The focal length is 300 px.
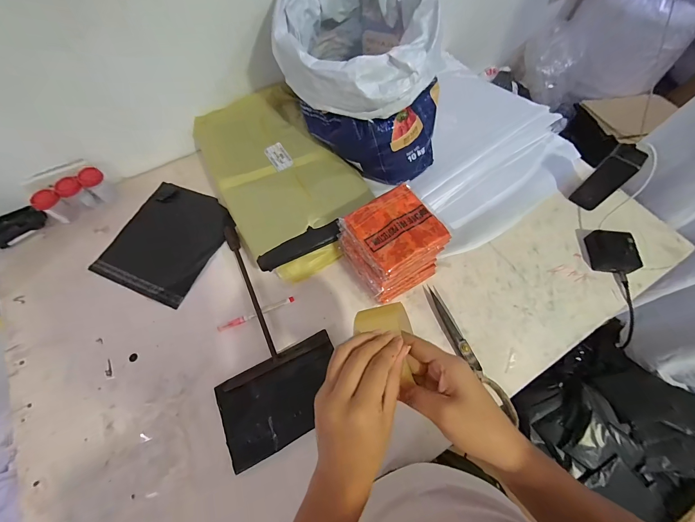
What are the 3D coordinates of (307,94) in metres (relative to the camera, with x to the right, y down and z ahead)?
(-0.068, -0.284, 0.520)

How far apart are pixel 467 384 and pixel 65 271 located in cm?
73.4

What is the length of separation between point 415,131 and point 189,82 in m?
0.497

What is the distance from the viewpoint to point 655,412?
2.549ft

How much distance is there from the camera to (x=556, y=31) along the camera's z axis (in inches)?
39.96

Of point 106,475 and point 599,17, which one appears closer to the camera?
point 106,475

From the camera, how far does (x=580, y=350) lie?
91.1 cm

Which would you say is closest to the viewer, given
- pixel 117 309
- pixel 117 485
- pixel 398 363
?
pixel 398 363

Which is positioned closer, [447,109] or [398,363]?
[398,363]

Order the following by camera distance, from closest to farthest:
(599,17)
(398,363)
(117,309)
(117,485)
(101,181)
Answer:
(398,363) → (117,485) → (117,309) → (101,181) → (599,17)

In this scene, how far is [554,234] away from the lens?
25.03 inches

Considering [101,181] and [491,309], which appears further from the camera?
[101,181]

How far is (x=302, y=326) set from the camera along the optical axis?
1.779 feet

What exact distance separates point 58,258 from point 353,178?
61.2cm

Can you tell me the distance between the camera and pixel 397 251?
46.4cm

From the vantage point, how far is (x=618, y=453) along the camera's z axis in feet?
2.362

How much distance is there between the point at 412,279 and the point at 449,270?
8.2 cm

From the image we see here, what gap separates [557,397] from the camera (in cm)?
83.6

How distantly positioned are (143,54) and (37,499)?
76.0 centimetres

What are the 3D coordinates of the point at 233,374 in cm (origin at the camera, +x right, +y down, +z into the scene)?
(-18.8, 18.7, 50.2)

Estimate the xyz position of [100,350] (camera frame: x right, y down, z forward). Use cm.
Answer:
(-42.6, 15.5, 52.6)

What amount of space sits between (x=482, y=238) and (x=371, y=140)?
0.304 metres

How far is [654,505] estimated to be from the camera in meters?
0.684
